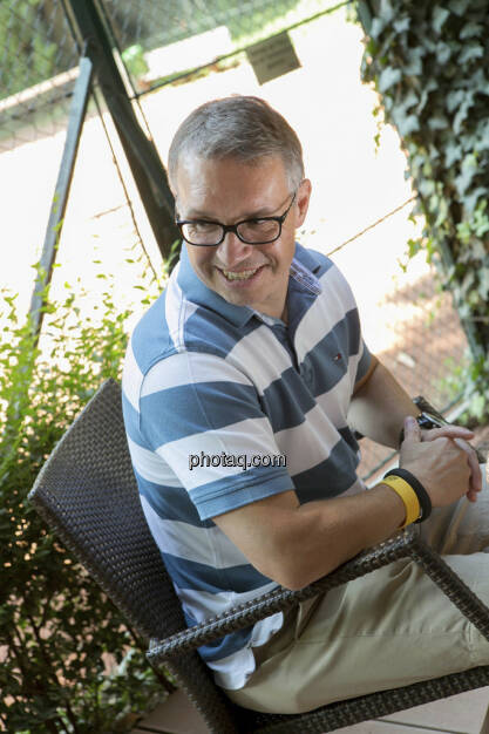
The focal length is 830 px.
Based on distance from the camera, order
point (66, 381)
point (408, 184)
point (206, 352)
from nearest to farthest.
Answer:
point (206, 352), point (66, 381), point (408, 184)

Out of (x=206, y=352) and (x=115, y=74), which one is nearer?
(x=206, y=352)

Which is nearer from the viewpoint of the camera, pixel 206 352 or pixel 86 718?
pixel 206 352

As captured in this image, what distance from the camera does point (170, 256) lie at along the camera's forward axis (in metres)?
2.67

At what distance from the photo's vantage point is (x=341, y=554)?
53.1 inches

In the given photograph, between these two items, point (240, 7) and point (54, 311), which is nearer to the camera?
point (54, 311)

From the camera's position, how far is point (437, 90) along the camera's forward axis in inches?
120

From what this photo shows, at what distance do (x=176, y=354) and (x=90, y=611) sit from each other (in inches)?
45.5

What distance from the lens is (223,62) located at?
2961 mm

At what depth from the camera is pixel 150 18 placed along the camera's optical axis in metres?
2.82

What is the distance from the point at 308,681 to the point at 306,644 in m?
0.06

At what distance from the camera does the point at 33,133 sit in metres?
2.65

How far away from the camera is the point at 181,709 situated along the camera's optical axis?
2.33 m

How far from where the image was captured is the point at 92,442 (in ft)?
5.51

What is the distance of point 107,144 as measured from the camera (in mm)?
2701

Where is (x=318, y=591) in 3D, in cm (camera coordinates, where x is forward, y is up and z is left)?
(135, -36, -12)

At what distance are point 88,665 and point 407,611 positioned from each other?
1127 mm

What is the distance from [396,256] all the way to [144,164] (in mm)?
1382

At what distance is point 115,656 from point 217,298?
129cm

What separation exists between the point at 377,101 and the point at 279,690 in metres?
2.51

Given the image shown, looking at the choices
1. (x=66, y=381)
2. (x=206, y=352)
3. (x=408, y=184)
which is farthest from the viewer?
(x=408, y=184)

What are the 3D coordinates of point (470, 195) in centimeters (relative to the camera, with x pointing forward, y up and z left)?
(315, 65, -85)

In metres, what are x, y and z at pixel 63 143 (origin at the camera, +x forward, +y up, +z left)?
(2.63, 0.71, 0.57)
